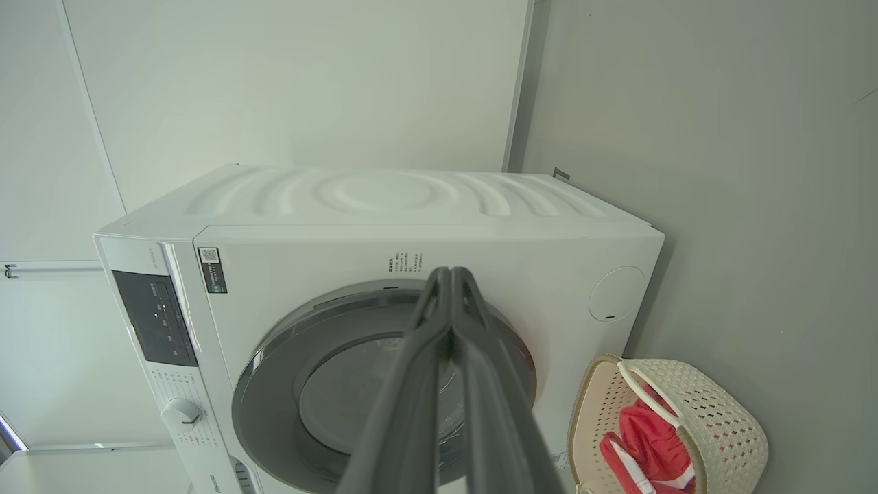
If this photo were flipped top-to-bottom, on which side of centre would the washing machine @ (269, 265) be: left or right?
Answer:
left
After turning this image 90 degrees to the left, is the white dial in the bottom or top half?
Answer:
bottom
